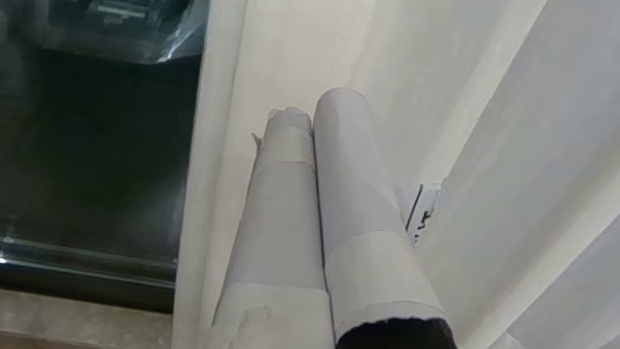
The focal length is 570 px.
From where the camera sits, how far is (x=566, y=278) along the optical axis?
916 millimetres

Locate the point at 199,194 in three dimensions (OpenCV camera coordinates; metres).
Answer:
(-0.113, 0.020, 0.577)

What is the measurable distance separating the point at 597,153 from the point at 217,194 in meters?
0.409

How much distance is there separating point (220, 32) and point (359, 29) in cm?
11.9

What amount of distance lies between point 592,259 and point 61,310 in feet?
2.833

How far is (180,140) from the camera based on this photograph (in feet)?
2.556

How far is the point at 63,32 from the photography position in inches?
25.92

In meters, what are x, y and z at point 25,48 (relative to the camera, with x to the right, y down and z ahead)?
(-0.351, -0.154, 0.677)

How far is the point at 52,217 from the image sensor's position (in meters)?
0.908

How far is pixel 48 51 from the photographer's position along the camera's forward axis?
0.680 metres

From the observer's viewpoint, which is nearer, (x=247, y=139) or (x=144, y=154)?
(x=247, y=139)

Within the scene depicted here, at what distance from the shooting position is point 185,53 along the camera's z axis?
676 mm

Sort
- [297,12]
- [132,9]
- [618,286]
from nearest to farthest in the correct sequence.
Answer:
[297,12] < [132,9] < [618,286]

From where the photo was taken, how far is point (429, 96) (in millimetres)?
546

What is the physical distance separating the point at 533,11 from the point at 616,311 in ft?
1.960

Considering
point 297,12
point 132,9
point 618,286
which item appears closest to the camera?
point 297,12

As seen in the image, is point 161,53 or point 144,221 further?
point 144,221

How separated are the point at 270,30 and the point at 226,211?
22.4 centimetres

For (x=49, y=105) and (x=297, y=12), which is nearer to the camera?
(x=297, y=12)

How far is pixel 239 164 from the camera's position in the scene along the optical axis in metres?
0.541

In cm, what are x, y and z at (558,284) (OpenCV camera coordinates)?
(38.6, 17.2, 93.3)

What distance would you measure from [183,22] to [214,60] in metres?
0.210

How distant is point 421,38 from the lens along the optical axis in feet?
1.682
